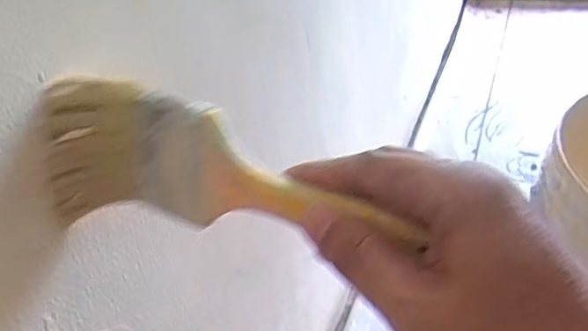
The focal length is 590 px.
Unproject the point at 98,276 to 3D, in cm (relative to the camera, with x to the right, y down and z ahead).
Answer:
(-10.6, 6.0, 32.1)

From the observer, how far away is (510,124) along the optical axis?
48.48 inches

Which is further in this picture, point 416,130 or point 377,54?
point 416,130

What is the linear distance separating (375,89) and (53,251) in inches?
25.69

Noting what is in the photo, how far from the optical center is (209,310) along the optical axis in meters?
0.447

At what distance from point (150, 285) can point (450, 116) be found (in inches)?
41.12

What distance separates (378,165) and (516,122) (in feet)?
3.572

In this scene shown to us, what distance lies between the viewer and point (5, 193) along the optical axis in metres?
0.254

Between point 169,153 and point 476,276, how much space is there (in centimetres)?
14.7

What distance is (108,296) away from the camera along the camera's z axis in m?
0.333

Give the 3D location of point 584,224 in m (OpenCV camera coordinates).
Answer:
(0.199, 0.040, 0.405)

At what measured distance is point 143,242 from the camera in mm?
355

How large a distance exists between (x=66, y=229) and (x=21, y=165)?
0.044m

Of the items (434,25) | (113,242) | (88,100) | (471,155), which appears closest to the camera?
(88,100)

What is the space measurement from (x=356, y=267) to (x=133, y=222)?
17.0cm

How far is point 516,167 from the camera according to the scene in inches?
43.20

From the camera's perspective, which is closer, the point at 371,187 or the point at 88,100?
the point at 371,187

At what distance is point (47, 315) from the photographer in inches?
11.31

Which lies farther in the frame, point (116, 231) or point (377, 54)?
point (377, 54)

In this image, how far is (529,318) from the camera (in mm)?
183

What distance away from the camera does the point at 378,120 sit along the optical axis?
2.921ft

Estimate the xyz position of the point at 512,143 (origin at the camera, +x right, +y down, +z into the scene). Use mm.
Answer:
(427, -42, 1153)

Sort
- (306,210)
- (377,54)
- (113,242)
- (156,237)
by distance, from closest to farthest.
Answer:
(306,210) < (113,242) < (156,237) < (377,54)
